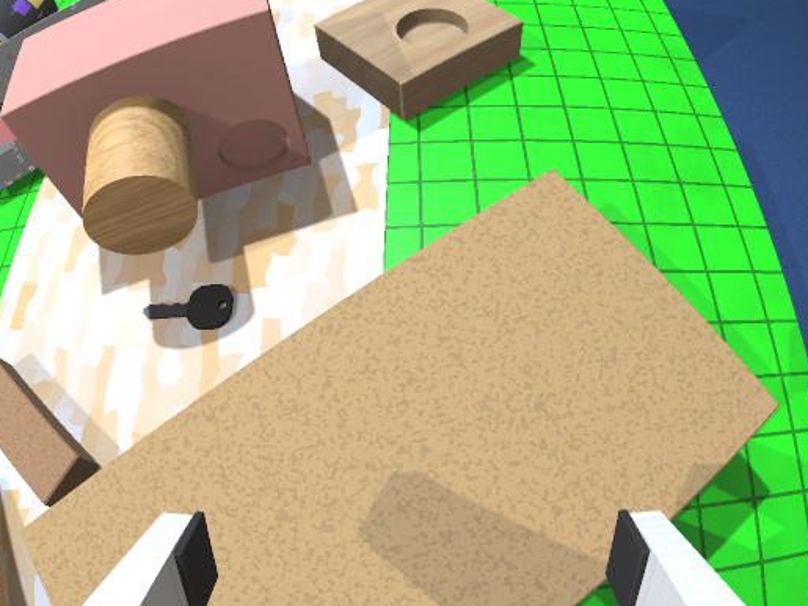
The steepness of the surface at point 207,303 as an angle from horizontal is 0 degrees.
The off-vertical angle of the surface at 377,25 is 90 degrees.
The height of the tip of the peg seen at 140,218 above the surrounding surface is 1.8 in.
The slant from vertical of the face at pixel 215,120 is 0 degrees.
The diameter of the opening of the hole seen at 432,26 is 1.5 in.
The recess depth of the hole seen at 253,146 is 0.2 in.
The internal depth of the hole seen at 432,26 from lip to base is 0.4 in.
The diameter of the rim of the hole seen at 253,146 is 1.3 in.
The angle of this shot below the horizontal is 62 degrees.
